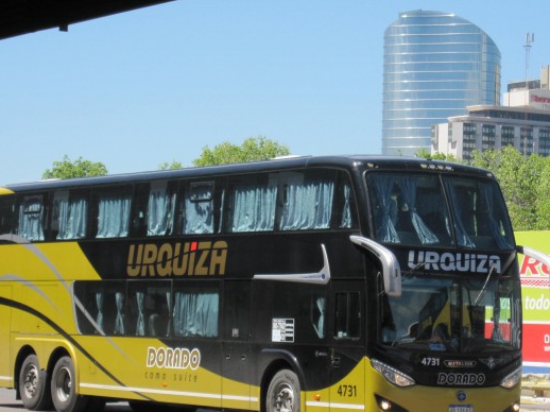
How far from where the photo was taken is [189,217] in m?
22.3

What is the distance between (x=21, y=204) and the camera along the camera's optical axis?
26.1m

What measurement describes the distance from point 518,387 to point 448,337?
1.50m

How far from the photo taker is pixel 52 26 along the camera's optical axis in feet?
58.1

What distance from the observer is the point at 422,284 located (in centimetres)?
1881

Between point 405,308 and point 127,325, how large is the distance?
6.45 meters

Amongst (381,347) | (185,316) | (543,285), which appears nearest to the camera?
(381,347)

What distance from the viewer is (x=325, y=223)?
19.5 m

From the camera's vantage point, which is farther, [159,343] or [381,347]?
[159,343]

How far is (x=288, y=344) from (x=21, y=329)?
772 cm

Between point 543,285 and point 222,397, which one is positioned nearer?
point 222,397

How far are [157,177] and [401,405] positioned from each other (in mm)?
6836

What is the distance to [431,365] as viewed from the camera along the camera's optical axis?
18569 millimetres

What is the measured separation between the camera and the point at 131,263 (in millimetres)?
23334

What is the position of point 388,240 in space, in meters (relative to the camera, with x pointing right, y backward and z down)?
(1.59, -18.76, 0.48)

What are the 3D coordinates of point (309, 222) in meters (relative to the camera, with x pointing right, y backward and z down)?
(0.51, -19.86, 0.24)

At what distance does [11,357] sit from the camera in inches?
1024

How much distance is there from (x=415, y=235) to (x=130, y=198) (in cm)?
642

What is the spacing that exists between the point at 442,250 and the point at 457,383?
1.90m

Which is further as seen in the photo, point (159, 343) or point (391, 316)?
point (159, 343)

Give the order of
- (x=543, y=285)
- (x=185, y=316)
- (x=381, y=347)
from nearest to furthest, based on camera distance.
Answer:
(x=381, y=347)
(x=185, y=316)
(x=543, y=285)

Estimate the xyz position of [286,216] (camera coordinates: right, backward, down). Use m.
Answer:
(0.17, -20.30, 0.15)

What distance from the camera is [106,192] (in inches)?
946
